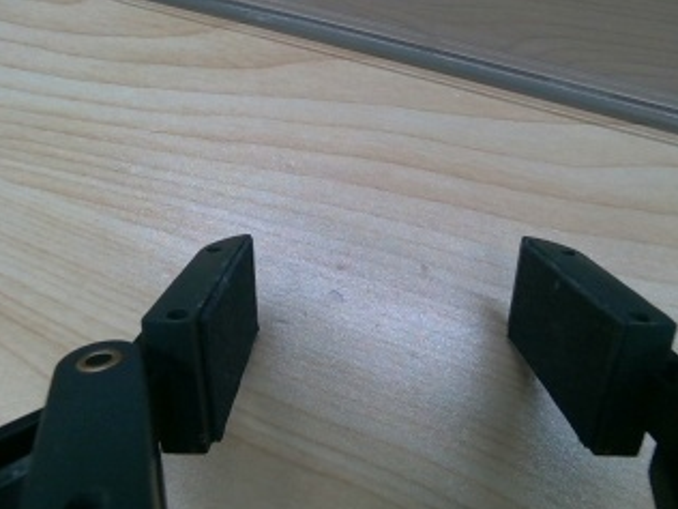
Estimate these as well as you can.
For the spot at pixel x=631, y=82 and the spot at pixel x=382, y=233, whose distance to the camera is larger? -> the spot at pixel x=631, y=82
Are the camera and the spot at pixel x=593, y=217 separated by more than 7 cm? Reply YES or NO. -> YES
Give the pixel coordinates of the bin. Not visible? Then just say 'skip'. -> skip
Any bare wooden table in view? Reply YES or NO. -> YES
